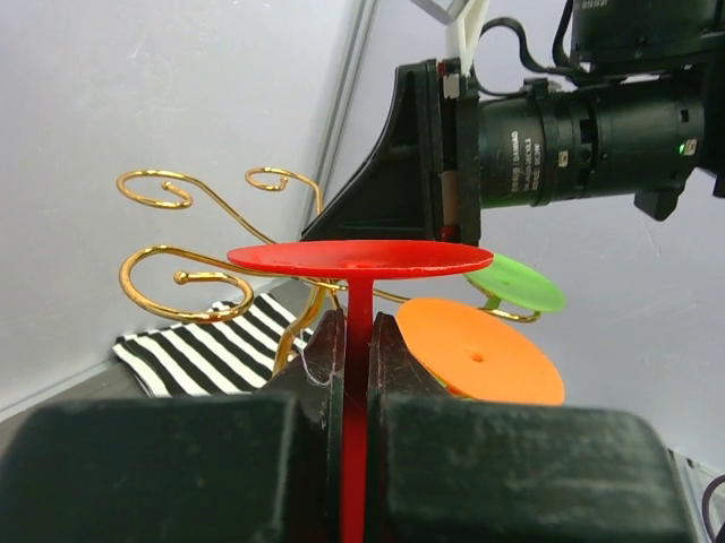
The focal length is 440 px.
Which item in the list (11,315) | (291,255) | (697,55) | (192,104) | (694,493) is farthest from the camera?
(694,493)

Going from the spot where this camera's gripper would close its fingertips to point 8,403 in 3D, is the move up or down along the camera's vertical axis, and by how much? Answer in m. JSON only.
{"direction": "down", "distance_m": 0.127}

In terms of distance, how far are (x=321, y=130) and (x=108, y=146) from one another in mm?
433

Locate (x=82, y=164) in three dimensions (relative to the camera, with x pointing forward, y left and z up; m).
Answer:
(0.454, 0.291, 0.113)

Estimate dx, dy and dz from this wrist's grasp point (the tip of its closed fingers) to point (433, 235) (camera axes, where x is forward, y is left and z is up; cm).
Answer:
(7.7, -3.8, 3.6)

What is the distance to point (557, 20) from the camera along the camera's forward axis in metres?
0.654

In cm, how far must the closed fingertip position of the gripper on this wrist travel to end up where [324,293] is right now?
12.7

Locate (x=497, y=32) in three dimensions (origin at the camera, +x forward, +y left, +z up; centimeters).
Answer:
(69.2, -21.2, 38.0)

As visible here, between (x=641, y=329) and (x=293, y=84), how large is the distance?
27.25 inches

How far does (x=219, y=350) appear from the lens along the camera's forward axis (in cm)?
64.8

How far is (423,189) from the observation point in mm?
214

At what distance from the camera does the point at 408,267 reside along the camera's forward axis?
0.348 ft

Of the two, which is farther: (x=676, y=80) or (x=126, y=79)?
(x=126, y=79)

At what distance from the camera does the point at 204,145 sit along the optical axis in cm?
59.3

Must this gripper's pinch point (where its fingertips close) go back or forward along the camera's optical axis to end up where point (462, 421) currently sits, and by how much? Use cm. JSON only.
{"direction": "back", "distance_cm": 11.6}

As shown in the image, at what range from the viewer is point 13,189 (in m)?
0.406

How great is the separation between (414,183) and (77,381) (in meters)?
0.517

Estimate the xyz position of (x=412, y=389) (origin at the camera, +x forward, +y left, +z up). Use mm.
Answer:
(84, -9, -22)

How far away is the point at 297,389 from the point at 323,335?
0.117ft

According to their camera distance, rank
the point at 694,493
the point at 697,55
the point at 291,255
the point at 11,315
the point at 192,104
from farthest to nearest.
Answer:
the point at 694,493, the point at 192,104, the point at 11,315, the point at 697,55, the point at 291,255

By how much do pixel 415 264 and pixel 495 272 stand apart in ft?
0.627

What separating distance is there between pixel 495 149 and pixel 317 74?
0.623 metres

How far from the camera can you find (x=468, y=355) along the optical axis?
189 mm

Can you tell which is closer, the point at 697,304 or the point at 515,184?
the point at 515,184

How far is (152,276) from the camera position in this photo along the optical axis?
61.0 cm

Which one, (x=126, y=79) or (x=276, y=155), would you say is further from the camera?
(x=276, y=155)

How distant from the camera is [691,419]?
0.726 metres
